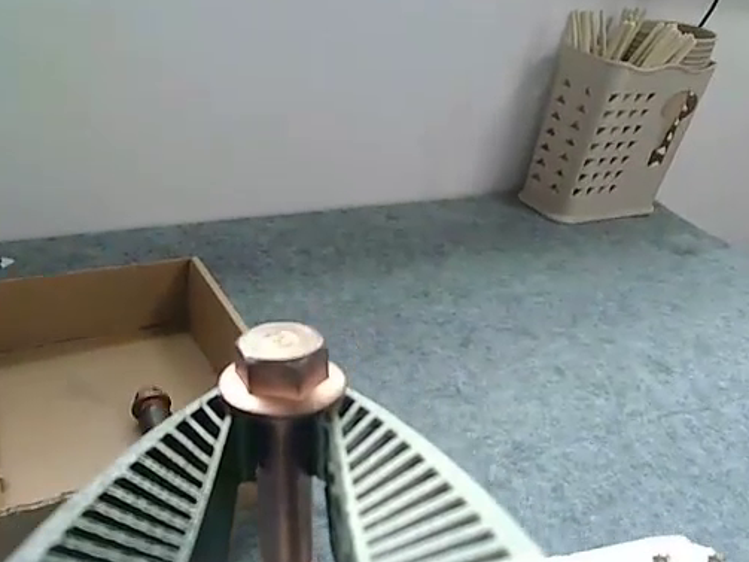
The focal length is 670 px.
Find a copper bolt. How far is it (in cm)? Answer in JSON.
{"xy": [151, 407], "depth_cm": 34.4}
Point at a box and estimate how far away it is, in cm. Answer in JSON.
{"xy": [34, 364], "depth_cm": 37.9}
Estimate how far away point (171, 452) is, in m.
0.107
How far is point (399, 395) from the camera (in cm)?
40.7
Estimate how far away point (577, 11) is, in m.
0.609
